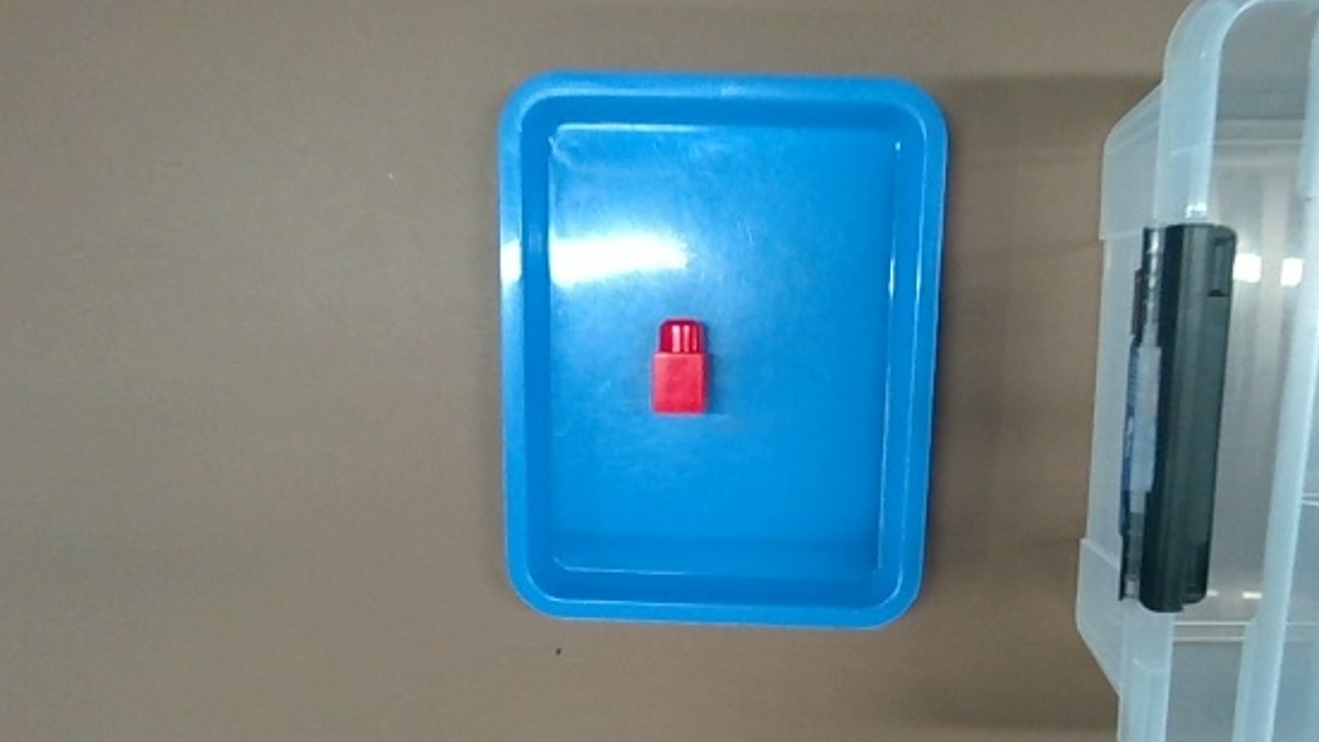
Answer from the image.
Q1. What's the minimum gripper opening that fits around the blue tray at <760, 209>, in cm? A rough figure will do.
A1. roughly 27 centimetres

